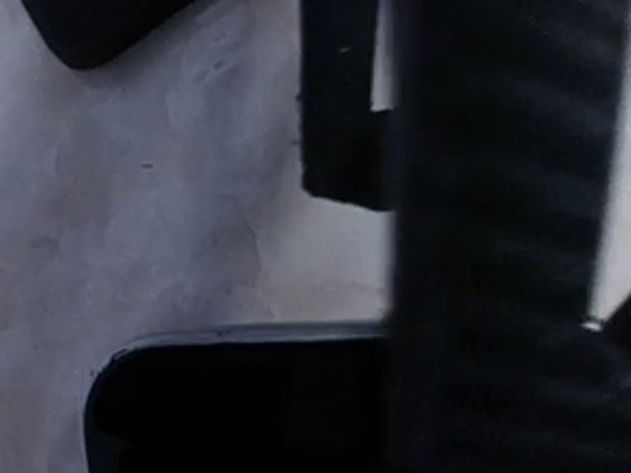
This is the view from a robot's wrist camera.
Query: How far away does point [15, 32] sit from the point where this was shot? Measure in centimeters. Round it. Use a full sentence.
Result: The z-distance from the camera to point [15, 32] is 24 cm.
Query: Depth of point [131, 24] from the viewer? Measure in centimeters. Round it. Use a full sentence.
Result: From where the picture was taken, point [131, 24] is about 22 cm away.
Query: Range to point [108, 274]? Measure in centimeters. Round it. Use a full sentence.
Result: The camera is separated from point [108, 274] by 21 cm.
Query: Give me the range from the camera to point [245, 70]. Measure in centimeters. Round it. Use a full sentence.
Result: In camera coordinates, point [245, 70] has a depth of 22 cm.
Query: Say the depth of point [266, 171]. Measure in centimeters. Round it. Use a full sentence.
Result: The camera is separated from point [266, 171] by 21 cm.
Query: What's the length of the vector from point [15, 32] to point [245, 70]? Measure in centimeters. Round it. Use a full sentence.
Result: The segment joining point [15, 32] and point [245, 70] has a length of 9 cm.
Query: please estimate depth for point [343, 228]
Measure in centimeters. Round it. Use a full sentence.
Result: Point [343, 228] appears at a camera distance of 20 cm.
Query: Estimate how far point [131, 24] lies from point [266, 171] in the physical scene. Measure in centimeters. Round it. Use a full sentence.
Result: Measured point to point, point [266, 171] and point [131, 24] are 7 cm apart.
